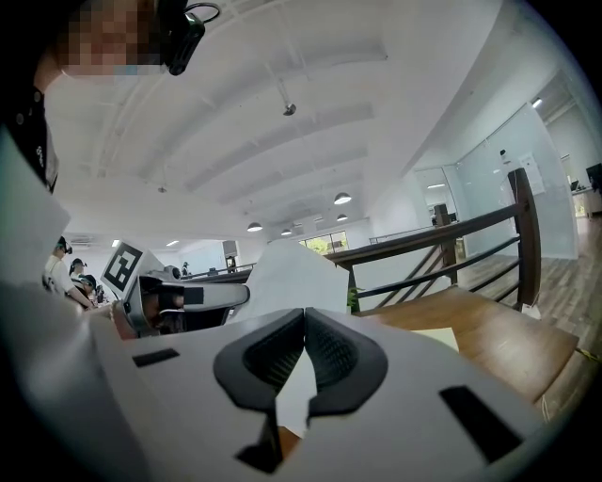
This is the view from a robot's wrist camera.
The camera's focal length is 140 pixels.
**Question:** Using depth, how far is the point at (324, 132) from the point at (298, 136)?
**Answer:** roughly 63 cm

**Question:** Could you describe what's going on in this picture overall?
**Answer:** A wide, fisheye-like view from a gripper shows its dark jaws in front of a wooden chair in a bright indoor space. Another device with a black-and-white square marker is on the left, and a few people are in the background. The ceiling is white with hanging lamps, and there are glass panels on the right.

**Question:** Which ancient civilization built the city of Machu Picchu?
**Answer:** Machu Picchu was built by the Inca in the 15th century.

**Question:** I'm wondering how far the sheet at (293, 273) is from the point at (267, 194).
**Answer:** roughly 499 cm

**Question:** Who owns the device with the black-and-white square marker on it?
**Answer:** The photo doesn't show who owns that device, so I can't tell.

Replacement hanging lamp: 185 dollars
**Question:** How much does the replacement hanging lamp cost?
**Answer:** The replacement hanging lamp costs 185 dollars.

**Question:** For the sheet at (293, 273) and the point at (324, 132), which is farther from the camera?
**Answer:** the point at (324, 132)

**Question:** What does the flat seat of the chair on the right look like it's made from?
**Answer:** Brown wood

